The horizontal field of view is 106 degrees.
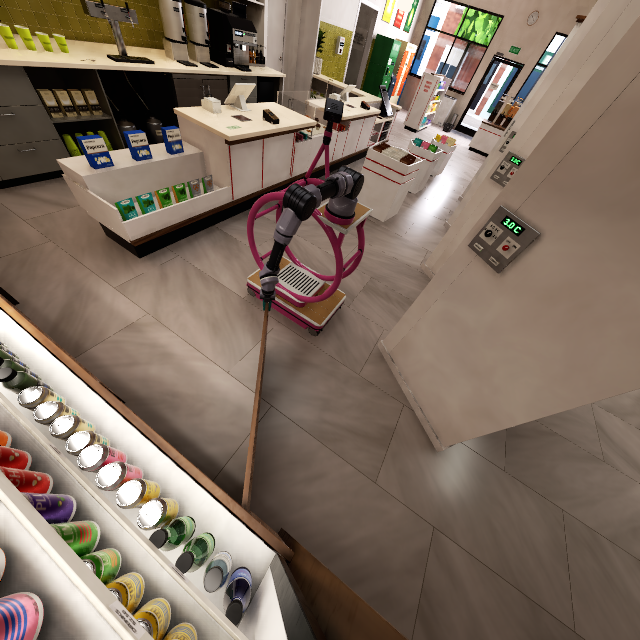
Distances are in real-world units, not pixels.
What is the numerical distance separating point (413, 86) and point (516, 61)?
11.366ft

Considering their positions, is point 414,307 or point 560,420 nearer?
point 414,307

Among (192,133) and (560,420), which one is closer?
(560,420)

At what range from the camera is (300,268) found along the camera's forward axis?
7.050 ft

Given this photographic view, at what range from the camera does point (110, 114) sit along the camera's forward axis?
2662 mm

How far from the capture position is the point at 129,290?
6.366ft

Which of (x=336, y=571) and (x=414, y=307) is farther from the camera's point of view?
(x=414, y=307)

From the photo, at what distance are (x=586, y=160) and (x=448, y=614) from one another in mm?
2107

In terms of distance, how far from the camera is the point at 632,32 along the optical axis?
0.708 m

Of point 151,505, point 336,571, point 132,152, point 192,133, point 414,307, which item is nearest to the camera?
point 151,505

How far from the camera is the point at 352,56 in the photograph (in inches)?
307.60

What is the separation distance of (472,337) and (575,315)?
0.439m

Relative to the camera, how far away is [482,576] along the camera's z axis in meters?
1.317

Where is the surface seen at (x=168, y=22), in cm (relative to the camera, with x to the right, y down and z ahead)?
(-179.1, -351.6, 279.1)

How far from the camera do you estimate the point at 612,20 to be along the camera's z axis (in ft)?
4.745

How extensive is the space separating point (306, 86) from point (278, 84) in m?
1.657

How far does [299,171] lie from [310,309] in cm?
245.1

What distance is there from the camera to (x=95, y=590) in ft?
0.905

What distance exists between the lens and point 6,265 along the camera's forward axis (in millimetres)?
1841

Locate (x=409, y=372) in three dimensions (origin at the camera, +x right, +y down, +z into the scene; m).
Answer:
(0.695, 0.407, 1.833)

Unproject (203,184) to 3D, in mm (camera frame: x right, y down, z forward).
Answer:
(-1145, -1332, 2321)

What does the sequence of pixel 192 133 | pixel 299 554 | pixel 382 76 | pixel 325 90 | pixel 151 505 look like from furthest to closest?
pixel 382 76
pixel 325 90
pixel 192 133
pixel 299 554
pixel 151 505

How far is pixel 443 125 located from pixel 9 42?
42.143 ft
